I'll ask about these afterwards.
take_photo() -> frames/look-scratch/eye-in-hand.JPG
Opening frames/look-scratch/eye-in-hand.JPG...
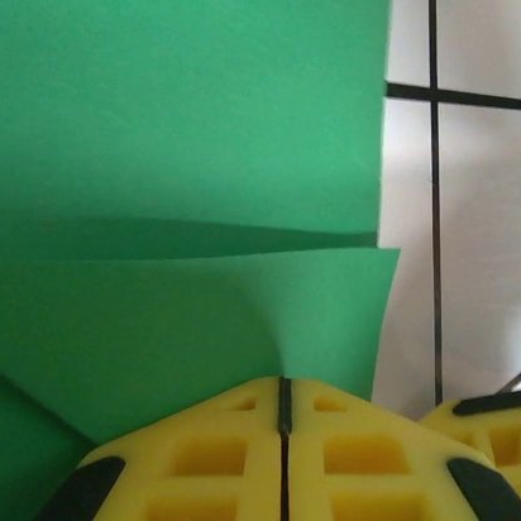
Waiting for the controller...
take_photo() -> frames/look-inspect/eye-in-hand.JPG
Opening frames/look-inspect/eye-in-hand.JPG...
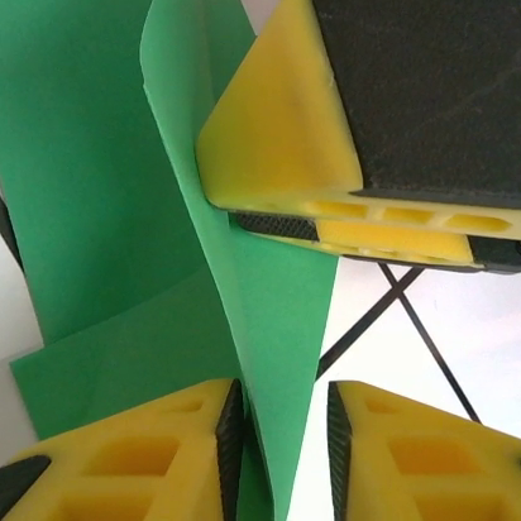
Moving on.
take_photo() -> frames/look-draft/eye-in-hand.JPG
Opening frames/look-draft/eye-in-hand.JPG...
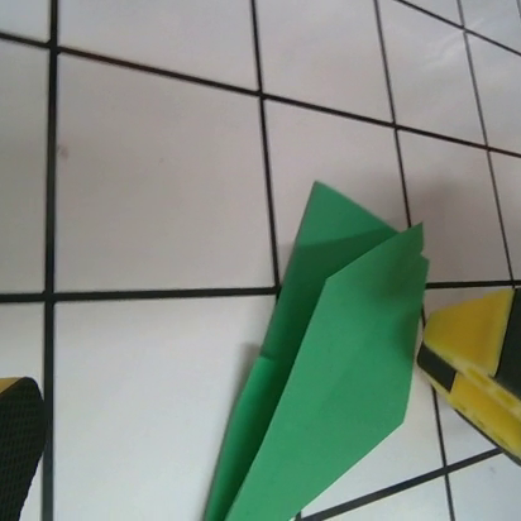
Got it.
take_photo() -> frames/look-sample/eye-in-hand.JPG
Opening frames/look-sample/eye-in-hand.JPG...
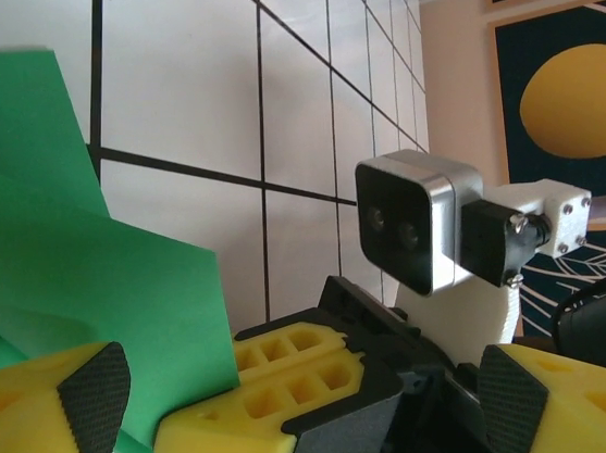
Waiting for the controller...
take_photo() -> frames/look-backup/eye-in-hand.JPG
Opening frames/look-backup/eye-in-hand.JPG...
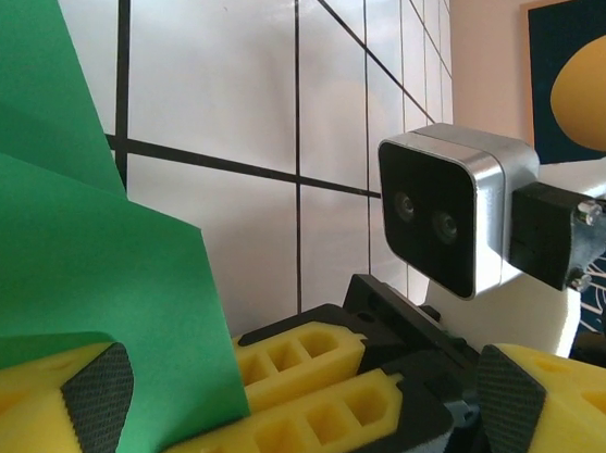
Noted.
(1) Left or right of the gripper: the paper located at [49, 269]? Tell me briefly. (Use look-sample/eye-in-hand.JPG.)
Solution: Should be left.
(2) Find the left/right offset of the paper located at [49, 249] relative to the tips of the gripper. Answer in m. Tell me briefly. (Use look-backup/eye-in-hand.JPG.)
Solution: For the paper located at [49, 249]: 0.047 m to the left.
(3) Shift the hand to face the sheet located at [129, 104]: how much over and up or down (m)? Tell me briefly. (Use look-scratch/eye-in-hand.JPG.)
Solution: It needs 0.024 m to the left and 0.055 m up.
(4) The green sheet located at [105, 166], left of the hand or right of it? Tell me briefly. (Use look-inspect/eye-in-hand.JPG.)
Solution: Easy: left.
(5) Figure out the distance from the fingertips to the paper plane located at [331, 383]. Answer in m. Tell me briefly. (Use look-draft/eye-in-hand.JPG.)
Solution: The paper plane located at [331, 383] is 0.151 m away.
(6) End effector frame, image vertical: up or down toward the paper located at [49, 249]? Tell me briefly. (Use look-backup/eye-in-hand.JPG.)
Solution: Should be up.
